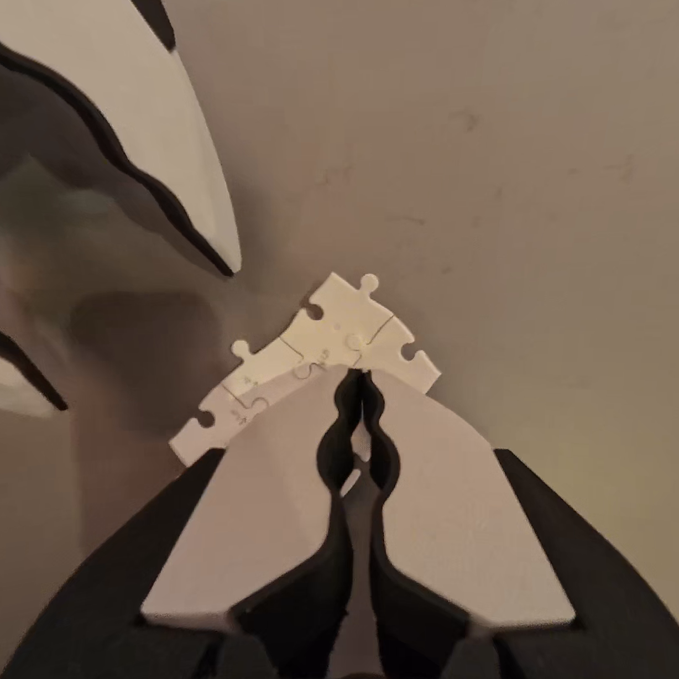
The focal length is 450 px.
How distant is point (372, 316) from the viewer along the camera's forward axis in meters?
0.159

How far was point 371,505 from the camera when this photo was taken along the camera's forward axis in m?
0.148

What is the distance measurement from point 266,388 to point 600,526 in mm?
127

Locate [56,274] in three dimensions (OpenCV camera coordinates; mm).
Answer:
(-98, -20, 166)

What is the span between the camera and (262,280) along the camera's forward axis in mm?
163

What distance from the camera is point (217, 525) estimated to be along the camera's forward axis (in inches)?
2.89

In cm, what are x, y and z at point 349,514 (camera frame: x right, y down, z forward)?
(0.4, 6.2, 14.8)

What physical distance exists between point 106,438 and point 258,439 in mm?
88

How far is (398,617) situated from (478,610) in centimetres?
1.4

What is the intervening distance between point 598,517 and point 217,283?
157 mm

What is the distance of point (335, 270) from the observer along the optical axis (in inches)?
6.39

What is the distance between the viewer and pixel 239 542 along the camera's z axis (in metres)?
0.070

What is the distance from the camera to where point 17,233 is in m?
0.168

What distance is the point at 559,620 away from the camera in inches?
2.20

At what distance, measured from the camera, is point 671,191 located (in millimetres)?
161

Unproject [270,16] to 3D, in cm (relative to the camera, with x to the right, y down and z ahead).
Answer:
(-2.3, -10.9, 17.7)
